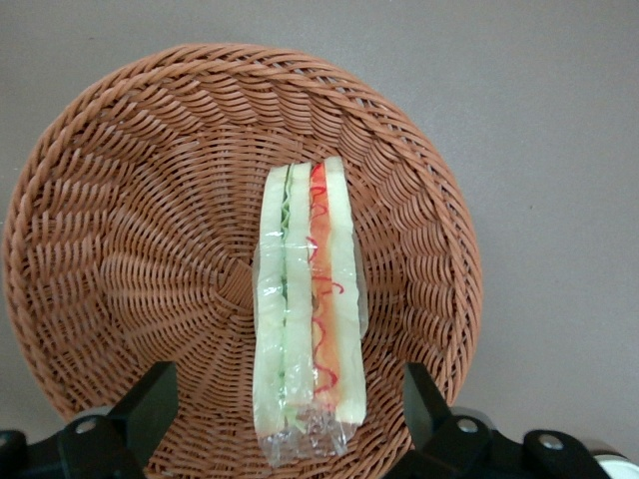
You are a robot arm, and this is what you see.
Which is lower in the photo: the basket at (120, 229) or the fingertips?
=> the fingertips
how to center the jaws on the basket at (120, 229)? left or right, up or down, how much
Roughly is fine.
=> left 13 centimeters, up 4 centimeters
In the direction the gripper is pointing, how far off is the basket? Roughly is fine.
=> 12 centimeters
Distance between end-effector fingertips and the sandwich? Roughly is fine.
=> 3 centimeters
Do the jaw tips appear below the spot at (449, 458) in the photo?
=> no
